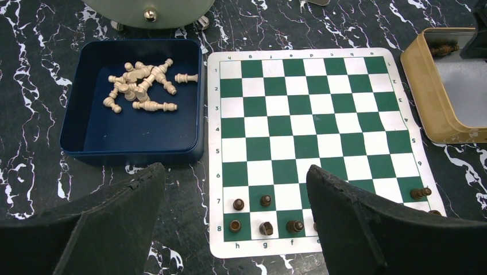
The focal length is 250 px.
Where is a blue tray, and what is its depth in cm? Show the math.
Pixel: (134, 137)
Endpoints: (68, 102), (203, 102)
Apparent size = 203 - 68 = 135 px
Physical size ≈ 19.0 cm
Distance = focal length × physical size / apparent size = 250 × 19.0 / 135 = 35.2 cm
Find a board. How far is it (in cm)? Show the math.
Pixel: (308, 106)
Endpoints: (209, 155), (423, 148)
Apparent size = √((423 - 209)² + (155 - 148)²) = 214 px
Physical size ≈ 33.1 cm
Distance = focal length × physical size / apparent size = 250 × 33.1 / 214 = 38.7 cm
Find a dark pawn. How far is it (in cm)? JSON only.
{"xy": [266, 200], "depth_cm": 33.1}
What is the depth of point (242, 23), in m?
0.468
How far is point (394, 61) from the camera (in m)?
0.441
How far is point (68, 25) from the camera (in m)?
0.460
